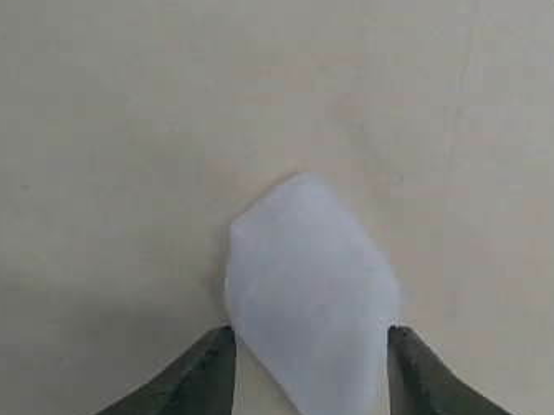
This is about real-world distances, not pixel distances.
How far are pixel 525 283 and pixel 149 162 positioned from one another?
13.0cm

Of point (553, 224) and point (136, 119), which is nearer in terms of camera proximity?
point (136, 119)

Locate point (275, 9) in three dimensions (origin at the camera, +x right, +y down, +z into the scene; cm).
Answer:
(0.0, -5.7, 18.9)

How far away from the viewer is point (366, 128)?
197 millimetres

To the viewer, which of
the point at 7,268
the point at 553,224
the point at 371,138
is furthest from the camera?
the point at 553,224

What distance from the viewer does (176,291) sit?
0.179m

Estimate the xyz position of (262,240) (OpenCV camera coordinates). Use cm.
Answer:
(-0.4, 0.9, 18.5)

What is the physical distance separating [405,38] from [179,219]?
0.090 meters

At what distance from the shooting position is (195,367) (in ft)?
0.377

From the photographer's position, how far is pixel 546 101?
0.218 meters

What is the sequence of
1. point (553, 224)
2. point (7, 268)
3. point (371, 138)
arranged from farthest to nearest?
point (553, 224) → point (371, 138) → point (7, 268)

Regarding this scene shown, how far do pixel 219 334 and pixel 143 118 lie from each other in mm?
69

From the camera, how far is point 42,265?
0.169m

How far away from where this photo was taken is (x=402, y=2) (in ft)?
0.660

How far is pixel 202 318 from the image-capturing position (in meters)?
0.181

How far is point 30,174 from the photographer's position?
0.555 feet

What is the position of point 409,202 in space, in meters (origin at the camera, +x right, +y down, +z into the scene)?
(0.042, -0.002, 0.201)

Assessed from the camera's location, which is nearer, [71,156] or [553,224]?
[71,156]

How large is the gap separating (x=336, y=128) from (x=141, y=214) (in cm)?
6.2

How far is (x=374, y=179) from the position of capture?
7.77 inches

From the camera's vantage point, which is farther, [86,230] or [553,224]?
[553,224]

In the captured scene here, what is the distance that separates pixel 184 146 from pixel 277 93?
0.031m

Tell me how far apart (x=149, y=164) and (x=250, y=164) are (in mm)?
28
